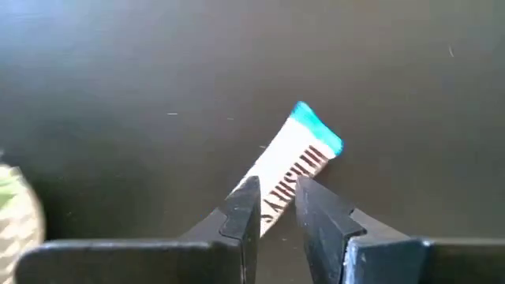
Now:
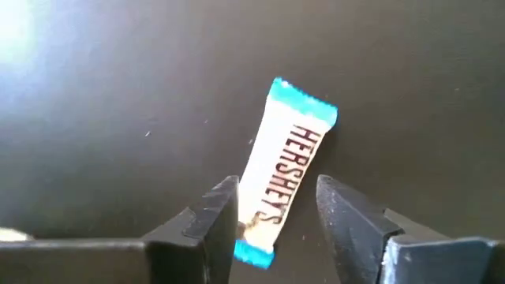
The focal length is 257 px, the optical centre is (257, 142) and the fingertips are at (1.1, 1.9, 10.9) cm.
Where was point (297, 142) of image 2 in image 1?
[308, 160]
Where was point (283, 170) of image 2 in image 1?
[289, 178]
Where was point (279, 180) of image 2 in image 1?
[283, 186]
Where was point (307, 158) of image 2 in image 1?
[311, 174]
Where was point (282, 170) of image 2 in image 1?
[288, 178]
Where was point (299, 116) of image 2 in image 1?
[314, 139]
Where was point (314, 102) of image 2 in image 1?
[327, 131]
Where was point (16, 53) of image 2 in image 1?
out of view
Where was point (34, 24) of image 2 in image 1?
out of view
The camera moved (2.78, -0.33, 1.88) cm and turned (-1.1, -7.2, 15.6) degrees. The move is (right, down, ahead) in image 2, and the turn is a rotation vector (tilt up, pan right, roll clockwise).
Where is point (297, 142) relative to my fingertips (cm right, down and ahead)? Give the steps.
Match in image 1: (308, 160)
Lens distortion: small
Corrected for the turn = (308, 160) rotated by (1.1, 7.2, -15.6) degrees = (345, 136)
Parallax in x = 345 − 297 = 48 px
Pixels from centre = 345 − 257 = 88 px
Depth = (focal length × move right − pixels from centre × move ahead) ÷ parallax = (257 × 2.78 − 88 × 1.88) ÷ 48 = (714.46 − 165.44) ÷ 48 = 549.02 ÷ 48 = 11.4 cm
Right of the camera = (x − centre x) × depth ÷ focal length = (297 − 257) × 11.4 ÷ 257 = 1.8 cm
Down from the camera = (y − centre y) × depth ÷ focal length = (142 − 142) × 11.4 ÷ 257 = 0.0 cm
Offset = (right, down, depth) − fingertips = (1.8, 0.0, 11.4) − (1.1, 1.9, 10.9) = (0.7, -1.9, 0.5) cm
Between the fingers? maybe
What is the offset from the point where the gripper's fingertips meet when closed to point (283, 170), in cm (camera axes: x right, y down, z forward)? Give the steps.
Match in image 1: (289, 178)
Lens distortion: small
Corrected for the turn = (289, 178) rotated by (1.1, 7.2, -15.6) degrees = (330, 159)
Parallax in x = 330 − 283 = 47 px
Pixels from centre = 330 − 257 = 73 px
Depth = (focal length × move right − pixels from centre × move ahead) ÷ parallax = (257 × 2.78 − 73 × 1.88) ÷ 47 = (714.46 − 137.24) ÷ 47 = 577.22 ÷ 47 = 12.3 cm
Right of the camera = (x − centre x) × depth ÷ focal length = (283 − 257) × 12.3 ÷ 257 = 1.2 cm
Down from the camera = (y − centre y) × depth ÷ focal length = (170 − 142) × 12.3 ÷ 257 = 1.3 cm
Offset = (right, down, depth) − fingertips = (1.2, 1.3, 12.3) − (1.1, 1.9, 10.9) = (0.1, -0.6, 1.4) cm
Between the fingers? maybe
